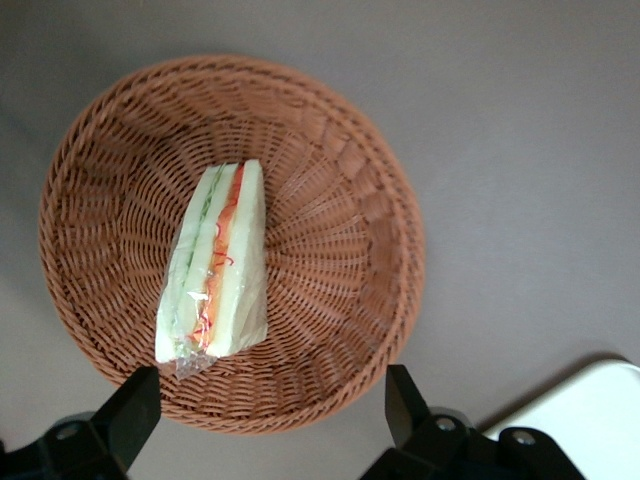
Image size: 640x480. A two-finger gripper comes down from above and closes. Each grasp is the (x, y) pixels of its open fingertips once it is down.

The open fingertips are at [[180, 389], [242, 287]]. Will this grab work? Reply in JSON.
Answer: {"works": false, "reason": "slips"}

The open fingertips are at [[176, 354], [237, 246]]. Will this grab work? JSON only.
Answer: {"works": false, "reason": "slips"}

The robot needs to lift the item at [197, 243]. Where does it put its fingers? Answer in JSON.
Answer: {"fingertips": [[141, 308], [272, 297]]}

